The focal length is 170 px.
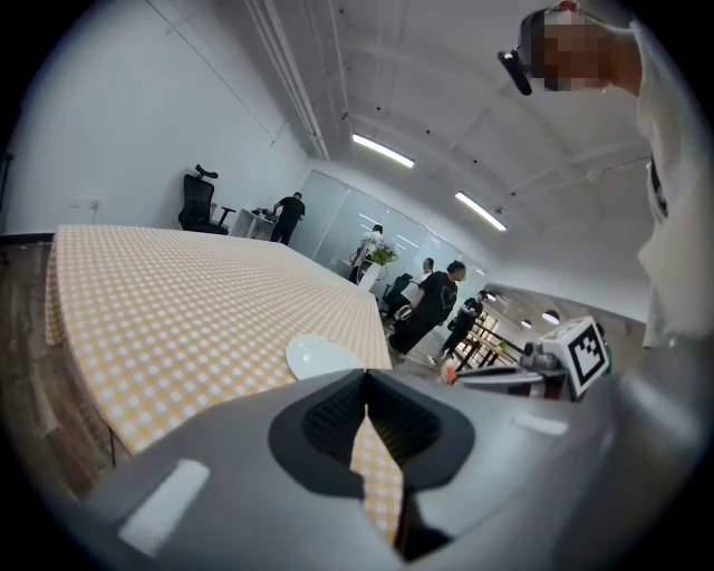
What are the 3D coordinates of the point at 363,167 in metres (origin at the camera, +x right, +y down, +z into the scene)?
(0.052, -2.833, 3.602)

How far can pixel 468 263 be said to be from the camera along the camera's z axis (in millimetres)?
3908

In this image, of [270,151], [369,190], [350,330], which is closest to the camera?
[350,330]

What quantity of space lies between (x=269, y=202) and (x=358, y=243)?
218.7 cm

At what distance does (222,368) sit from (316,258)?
3.866 meters

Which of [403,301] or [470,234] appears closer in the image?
[403,301]

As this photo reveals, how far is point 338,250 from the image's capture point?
3.831m

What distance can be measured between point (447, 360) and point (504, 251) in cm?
333.6

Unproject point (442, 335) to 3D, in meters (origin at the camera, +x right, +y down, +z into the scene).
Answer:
(2.285, 1.429, 4.355)

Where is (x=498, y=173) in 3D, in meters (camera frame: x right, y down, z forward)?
(2.670, -2.169, 2.372)

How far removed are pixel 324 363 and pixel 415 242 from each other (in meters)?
3.966

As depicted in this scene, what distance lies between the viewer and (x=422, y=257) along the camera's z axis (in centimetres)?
387.0

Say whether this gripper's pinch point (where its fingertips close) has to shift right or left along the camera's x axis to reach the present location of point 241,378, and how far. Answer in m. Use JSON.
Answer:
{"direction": "left", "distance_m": 0.156}

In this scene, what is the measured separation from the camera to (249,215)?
2.798 m

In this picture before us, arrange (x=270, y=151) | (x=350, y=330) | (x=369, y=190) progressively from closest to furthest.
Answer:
(x=350, y=330) < (x=270, y=151) < (x=369, y=190)

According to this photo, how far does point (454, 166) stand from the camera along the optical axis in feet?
8.498

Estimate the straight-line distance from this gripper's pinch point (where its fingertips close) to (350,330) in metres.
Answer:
0.370

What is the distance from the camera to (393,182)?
11.964ft

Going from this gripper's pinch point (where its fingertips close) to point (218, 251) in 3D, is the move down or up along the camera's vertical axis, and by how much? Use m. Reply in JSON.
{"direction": "up", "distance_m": 0.161}

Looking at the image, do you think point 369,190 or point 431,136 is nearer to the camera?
point 431,136

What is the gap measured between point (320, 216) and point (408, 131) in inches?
102.57

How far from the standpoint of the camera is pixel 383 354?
17.02 inches

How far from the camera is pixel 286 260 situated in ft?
2.640

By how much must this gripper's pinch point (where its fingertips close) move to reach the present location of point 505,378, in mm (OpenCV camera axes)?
(151, 50, 26)

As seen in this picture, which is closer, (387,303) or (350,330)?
(350,330)

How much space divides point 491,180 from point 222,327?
4.290 m

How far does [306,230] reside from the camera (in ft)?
12.383
